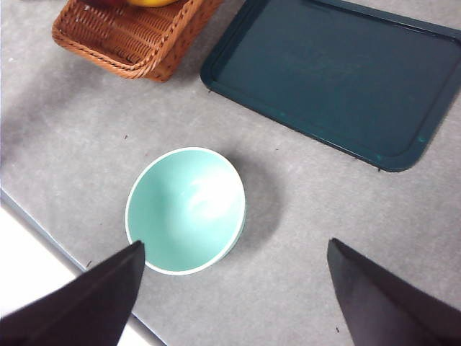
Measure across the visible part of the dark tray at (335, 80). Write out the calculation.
Actual span ≈ 27.4 cm
Opposite edges: (235, 15), (447, 112)
Span in the image = √((447 − 235)² + (112 − 15)²) = 233 px
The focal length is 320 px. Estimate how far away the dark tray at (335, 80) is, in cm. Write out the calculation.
Depth = focal length × actual span ÷ span in the image = 320 × 27.4 ÷ 233 = 37.6 cm
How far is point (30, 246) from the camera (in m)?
0.408
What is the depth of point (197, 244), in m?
0.339
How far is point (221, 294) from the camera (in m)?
0.321
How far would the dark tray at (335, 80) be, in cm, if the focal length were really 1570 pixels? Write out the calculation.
Depth = focal length × actual span ÷ span in the image = 1570 × 27.4 ÷ 233 = 184.6 cm
